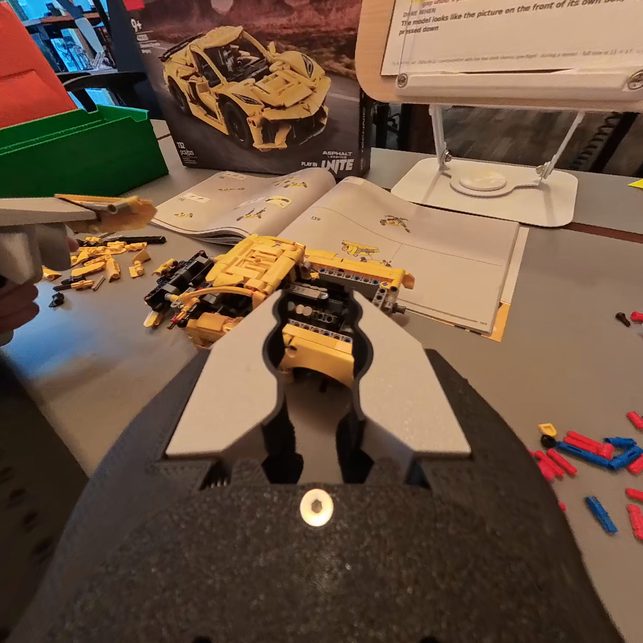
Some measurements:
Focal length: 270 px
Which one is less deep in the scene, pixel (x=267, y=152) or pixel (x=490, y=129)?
pixel (x=267, y=152)
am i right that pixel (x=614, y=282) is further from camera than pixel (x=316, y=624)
yes
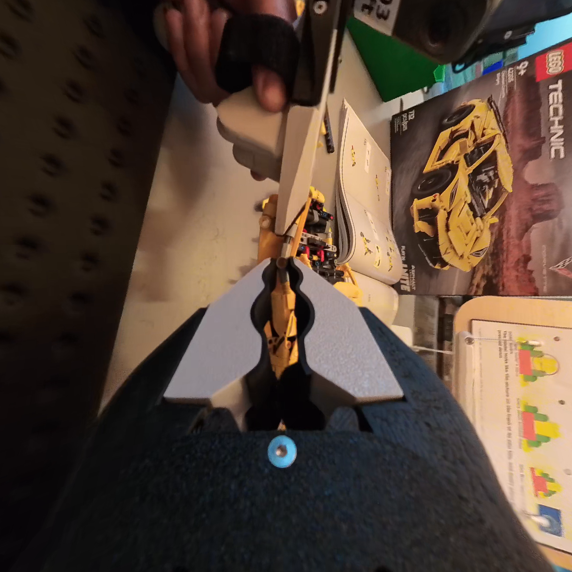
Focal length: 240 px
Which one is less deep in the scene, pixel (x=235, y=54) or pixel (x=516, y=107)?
pixel (x=235, y=54)
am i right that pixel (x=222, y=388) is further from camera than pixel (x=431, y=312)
no
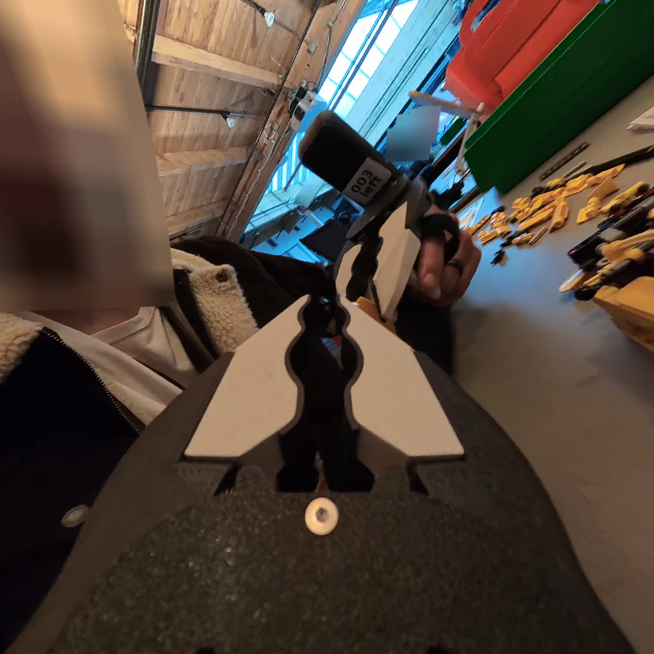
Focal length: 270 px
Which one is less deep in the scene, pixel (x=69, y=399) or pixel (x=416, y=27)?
pixel (x=69, y=399)
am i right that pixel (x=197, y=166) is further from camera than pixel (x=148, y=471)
yes
